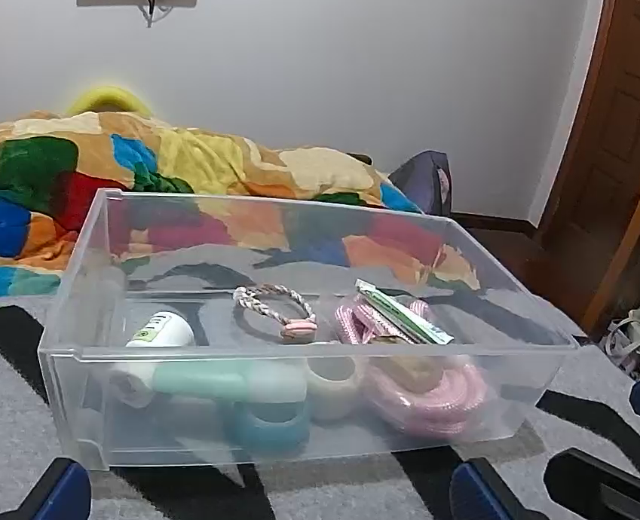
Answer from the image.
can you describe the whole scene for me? a clear plastic bin sits on a grey and black patterned surface, holding a few small items like a white bottle, a braided rope loop and something pink and coiled. behind it there's a colourful patchwork-looking blanket against a plain pale wall. a brown door is on the right, and dark gripper parts poke in along the bottom edge.
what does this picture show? it shows a see-through plastic bin with assorted small items in it, in a room with a colourful blanket behind it.
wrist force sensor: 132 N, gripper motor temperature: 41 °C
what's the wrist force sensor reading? it's reading 132 N.
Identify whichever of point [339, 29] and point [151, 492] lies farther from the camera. Point [339, 29]
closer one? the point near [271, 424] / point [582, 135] The point near [271, 424]
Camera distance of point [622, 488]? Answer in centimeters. Roughly 10.2 cm
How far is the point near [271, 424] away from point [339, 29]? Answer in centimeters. Roughly 175.5 cm
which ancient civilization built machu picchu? the inca built it.
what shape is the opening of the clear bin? it's rectangular.
